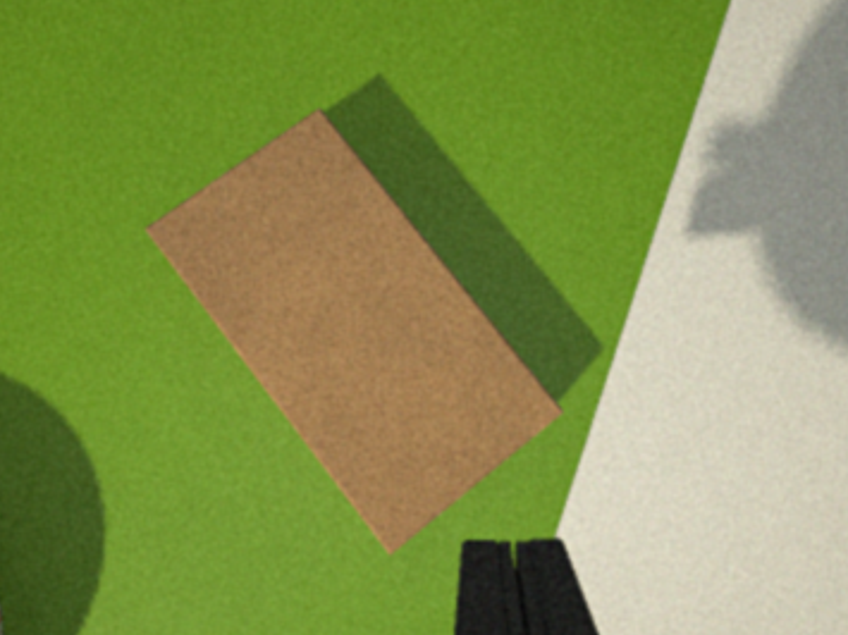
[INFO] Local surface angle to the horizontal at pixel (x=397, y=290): 0 deg
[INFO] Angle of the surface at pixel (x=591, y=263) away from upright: 90 deg
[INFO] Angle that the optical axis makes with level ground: 80 deg
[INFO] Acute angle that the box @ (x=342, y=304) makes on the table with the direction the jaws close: 53 deg
